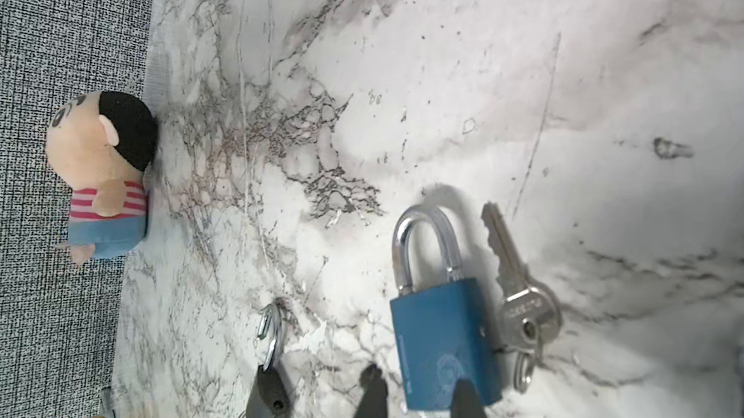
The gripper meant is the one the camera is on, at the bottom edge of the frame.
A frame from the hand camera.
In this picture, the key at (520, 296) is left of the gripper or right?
right
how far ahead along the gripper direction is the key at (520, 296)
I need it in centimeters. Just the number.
3.4
